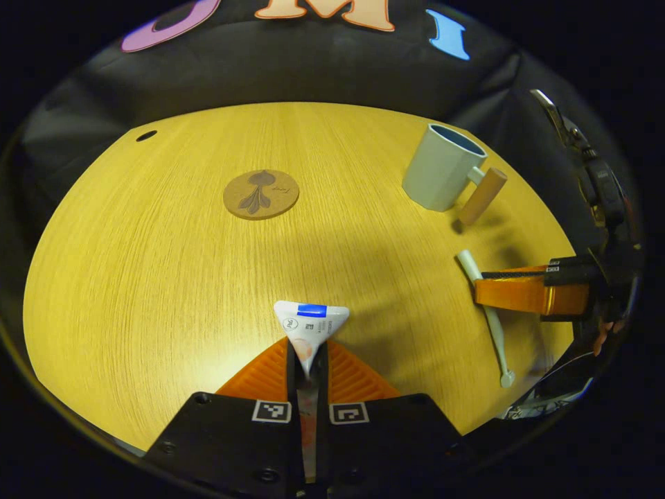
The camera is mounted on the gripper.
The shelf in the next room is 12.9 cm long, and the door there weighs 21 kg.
distance camera the coaster near (260, 195)
Answer:
about 0.228 metres
From the camera, how far is the cup near (442, 168)?
Answer:
about 0.209 metres
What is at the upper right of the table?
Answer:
A pale mug
Give me the range from the camera to the point near (310, 324).
Answer:
about 0.121 metres
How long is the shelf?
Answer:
The shelf is 12.9 cm long.
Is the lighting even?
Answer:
No, there is a bright glare on the table and the edges are dark.
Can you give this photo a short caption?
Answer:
Robot grippers working at a wooden table
